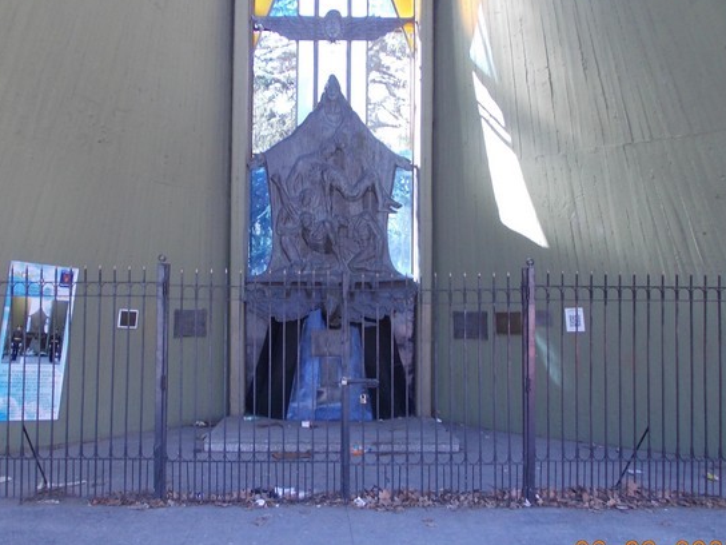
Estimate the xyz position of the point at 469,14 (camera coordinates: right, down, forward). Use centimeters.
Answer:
(182, -446, 1230)

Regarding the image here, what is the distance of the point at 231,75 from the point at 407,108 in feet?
10.8

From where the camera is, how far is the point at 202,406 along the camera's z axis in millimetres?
11666

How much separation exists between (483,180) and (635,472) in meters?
5.40

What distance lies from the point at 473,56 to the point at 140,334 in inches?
283

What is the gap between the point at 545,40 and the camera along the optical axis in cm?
1095

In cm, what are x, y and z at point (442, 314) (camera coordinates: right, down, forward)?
(138, 74, 1228)

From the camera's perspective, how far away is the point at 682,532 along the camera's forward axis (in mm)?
6146

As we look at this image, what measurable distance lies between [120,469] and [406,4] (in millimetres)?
9414

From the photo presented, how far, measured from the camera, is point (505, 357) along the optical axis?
1139 cm

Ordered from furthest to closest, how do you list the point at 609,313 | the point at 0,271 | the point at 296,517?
1. the point at 609,313
2. the point at 0,271
3. the point at 296,517

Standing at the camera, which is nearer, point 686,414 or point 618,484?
point 618,484

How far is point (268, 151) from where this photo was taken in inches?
485

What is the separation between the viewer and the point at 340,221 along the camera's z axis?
12.0 m

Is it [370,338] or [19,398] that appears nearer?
[19,398]

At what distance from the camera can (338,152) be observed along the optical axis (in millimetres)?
12174

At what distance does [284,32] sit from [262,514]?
9086 millimetres

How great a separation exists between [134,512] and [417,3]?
33.3 ft

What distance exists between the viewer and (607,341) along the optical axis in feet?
33.9

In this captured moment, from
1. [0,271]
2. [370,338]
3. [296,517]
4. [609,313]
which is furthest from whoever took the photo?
[370,338]

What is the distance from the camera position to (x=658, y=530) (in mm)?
6170

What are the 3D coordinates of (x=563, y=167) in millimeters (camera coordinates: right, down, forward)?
(3012, -1574, 10733)
